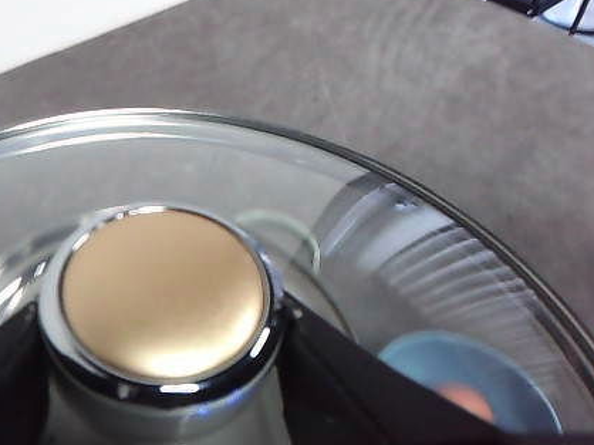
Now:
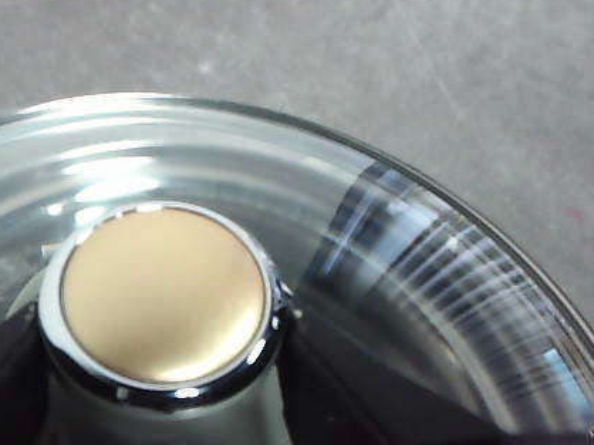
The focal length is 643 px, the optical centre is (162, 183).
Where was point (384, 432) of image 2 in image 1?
on the gripper
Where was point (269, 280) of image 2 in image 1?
moved
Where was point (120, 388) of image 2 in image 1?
moved
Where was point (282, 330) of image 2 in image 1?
on the gripper
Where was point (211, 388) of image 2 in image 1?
moved
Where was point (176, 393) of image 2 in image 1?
moved
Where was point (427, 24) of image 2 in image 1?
[354, 128]
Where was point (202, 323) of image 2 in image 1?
moved
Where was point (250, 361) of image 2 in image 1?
moved
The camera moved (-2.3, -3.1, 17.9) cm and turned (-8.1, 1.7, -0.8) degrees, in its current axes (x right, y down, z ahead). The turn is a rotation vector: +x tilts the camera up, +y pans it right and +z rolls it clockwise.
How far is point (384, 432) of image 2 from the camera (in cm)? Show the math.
In image 1: it moves with the camera, so can't triangulate
Depth ≈ 8.0 cm
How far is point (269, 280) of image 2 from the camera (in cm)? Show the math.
In image 1: it moved, so can't triangulate
Depth ≈ 11.1 cm
